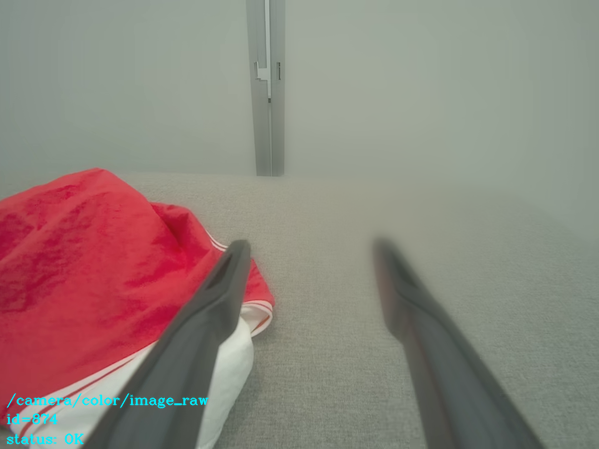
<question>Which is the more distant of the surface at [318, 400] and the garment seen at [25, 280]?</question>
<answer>garment seen at [25, 280]</answer>
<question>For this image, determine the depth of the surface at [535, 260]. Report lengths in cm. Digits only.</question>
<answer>31.7</answer>
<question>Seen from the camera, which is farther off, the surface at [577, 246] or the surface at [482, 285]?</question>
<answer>surface at [577, 246]</answer>
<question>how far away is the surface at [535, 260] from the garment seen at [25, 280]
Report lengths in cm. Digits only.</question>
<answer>46.1</answer>
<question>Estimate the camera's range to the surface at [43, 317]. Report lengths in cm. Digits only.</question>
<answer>21.6</answer>
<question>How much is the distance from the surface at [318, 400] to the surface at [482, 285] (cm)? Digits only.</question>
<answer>18.7</answer>
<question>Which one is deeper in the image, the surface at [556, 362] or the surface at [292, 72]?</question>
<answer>surface at [292, 72]</answer>
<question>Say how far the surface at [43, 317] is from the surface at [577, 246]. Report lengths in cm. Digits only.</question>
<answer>52.7</answer>
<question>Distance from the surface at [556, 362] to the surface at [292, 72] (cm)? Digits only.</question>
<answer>61.1</answer>
